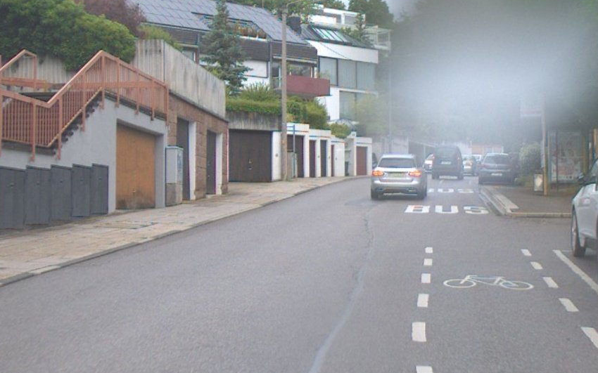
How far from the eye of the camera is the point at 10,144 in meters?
23.1

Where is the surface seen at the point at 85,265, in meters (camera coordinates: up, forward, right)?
(-1.04, 16.16, -2.98)

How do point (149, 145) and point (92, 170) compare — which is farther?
point (149, 145)

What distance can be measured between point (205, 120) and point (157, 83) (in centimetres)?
592

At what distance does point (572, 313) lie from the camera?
10.7 m

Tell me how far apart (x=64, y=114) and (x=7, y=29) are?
33.3ft

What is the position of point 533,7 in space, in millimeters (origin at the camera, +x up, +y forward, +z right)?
(5897, 38688, 8112)

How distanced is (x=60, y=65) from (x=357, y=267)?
19710 millimetres

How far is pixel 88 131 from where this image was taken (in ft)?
80.1

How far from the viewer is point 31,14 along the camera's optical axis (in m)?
31.7

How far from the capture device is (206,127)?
3671 cm

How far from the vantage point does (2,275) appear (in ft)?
47.3

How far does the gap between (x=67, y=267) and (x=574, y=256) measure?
291 inches

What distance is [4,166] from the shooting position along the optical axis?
20034 mm

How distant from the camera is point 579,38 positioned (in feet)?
104

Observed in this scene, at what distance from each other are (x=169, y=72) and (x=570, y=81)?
1129cm

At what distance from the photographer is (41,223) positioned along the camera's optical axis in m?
21.9

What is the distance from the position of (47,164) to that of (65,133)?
45.9 inches

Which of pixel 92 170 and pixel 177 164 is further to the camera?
pixel 177 164

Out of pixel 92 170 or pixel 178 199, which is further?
pixel 178 199

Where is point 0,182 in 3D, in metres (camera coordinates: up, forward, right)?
(0.08, 19.93, -5.13)
